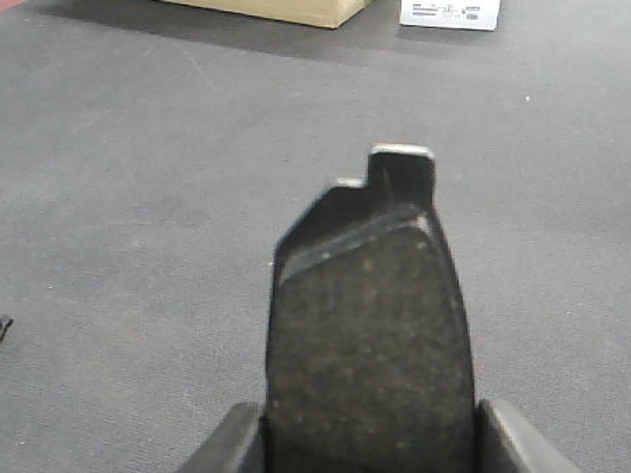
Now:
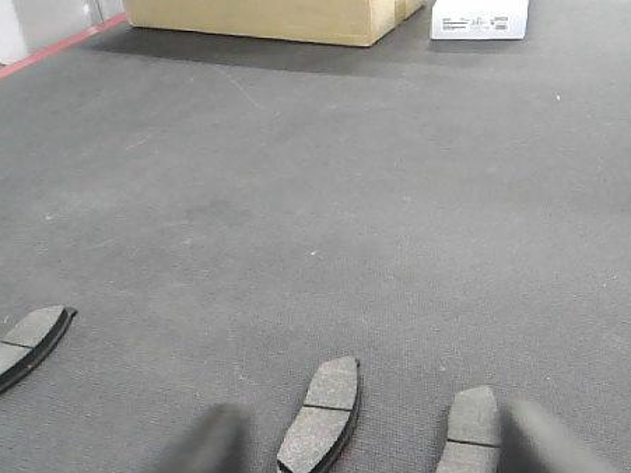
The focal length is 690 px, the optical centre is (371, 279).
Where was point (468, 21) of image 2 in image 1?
[438, 8]
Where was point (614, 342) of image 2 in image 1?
[577, 377]
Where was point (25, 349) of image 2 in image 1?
out of view
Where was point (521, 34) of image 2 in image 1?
[492, 25]
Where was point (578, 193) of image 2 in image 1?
[545, 208]
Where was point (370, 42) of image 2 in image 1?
[336, 24]
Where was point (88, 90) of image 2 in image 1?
[33, 60]
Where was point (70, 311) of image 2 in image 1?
[5, 321]
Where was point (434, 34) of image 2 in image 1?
[403, 19]
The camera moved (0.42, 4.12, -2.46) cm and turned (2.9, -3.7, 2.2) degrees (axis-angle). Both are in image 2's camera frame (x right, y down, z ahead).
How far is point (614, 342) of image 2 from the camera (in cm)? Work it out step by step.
In image 1: (577, 377)
Lens distortion: small
With the camera's turn undone = (577, 377) rotated by (-2.9, 3.7, -2.2) degrees = (633, 406)
Parallax in y = 406 − 342 = 64 px
Pixels from centre = 406 − 279 = 127 px
Depth = (focal length × move down − pixels from centre × move ahead) ÷ parallax = (690 × 4.12 − 127 × (-2.46)) ÷ 64 = (2842.8 − (-312.42)) ÷ 64 = 3155.22 ÷ 64 = 49.3 cm
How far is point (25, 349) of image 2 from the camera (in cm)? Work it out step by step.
In image 1: out of view, so can't triangulate
Estimated depth ≈ 50.0 cm
